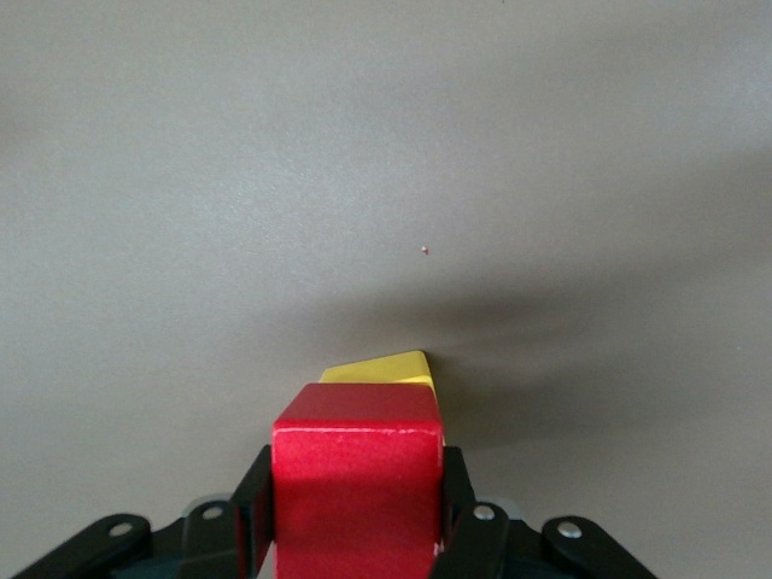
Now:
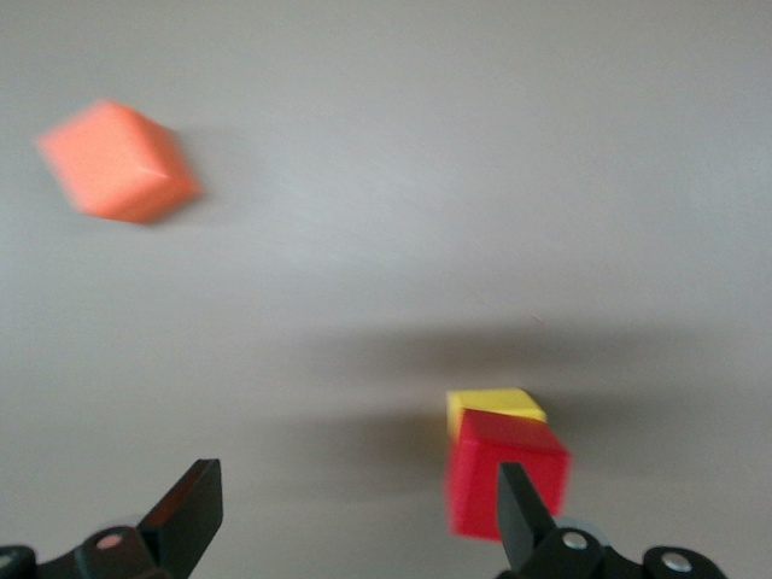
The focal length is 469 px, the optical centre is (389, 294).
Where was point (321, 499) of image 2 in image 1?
hidden
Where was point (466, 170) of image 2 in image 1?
[301, 71]
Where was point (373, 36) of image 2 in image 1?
out of view
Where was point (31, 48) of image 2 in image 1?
out of view
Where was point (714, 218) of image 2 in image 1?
[647, 86]
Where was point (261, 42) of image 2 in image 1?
out of view
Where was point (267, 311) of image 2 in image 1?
[68, 308]
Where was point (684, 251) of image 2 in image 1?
[614, 137]
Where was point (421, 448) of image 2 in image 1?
hidden
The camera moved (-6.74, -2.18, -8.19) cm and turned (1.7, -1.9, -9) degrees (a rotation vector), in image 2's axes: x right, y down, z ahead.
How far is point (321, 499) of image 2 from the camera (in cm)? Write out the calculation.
Match in image 1: hidden, so can't triangulate
Depth: about 32.2 cm
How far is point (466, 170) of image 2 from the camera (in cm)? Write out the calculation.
Match in image 1: (301, 71)
Lens distortion: small
Without the rotation = (301, 71) rotated by (-1.7, 1.9, 9) degrees = (352, 79)
Shift in x = 352 - 466 = -114 px
Pixels from centre = 352 - 389 = -37 px
Depth = (focal length * move right - pixels from centre * move ahead) / shift = (469 * (-6.74) - (-37) * (-8.19)) / (-114) = (-3161.06 - 303.03) / (-114) = -3464.09 / (-114) = 30.4 cm
